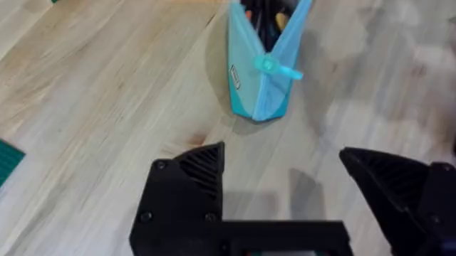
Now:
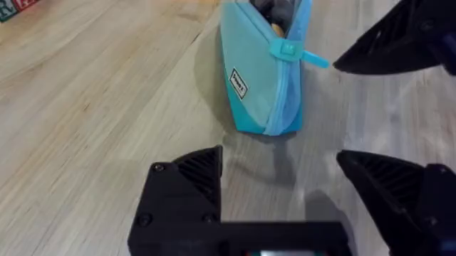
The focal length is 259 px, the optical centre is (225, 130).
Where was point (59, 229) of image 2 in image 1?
[106, 173]
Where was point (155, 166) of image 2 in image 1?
[157, 164]
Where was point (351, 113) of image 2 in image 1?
[335, 102]
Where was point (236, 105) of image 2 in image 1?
[234, 93]
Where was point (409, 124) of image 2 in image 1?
[386, 115]
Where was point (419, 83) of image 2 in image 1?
[413, 75]
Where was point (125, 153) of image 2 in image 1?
[148, 125]
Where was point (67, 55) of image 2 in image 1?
[105, 37]
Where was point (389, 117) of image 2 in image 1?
[369, 108]
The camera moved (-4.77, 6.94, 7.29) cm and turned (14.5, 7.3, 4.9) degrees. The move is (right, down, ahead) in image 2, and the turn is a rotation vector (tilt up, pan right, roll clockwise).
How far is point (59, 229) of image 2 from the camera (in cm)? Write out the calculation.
In image 1: (106, 173)
Lens distortion: small
Corrected for the turn = (106, 173) rotated by (-14.5, -7.3, -4.9) degrees = (58, 265)
Shift in y = 265 - 229 = 36 px
Pixels from centre = 265 - 130 = 135 px
Depth = (focal length × move down - pixels from centre × move ahead) / shift = (259 × 6.94 - 135 × 7.29) / 36 = (1797.46 - 984.15) / 36 = 813.31 / 36 = 22.6 cm
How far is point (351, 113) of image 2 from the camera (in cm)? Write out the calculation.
In image 1: (335, 102)
Lens distortion: small
Corrected for the turn = (335, 102) rotated by (-14.5, -7.3, -4.9) degrees = (298, 160)
Shift in x = 298 - 351 = -53 px
Pixels from centre = 298 - 225 = 73 px
Depth = (focal length × move right - pixels from centre × move ahead) / shift = (259 × (-4.77) - 73 × 7.29) / (-53) = (-1235.43 - 532.17) / (-53) = -1767.6 / (-53) = 33.4 cm
